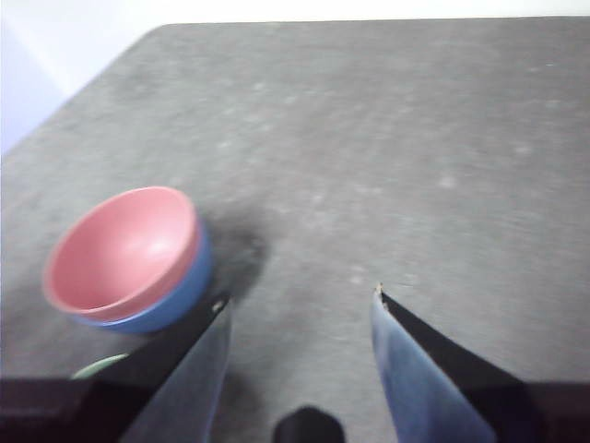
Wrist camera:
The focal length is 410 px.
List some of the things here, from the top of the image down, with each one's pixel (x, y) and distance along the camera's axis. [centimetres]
pink bowl: [130, 250]; 46.4 cm
blue bowl: [176, 303]; 37.2 cm

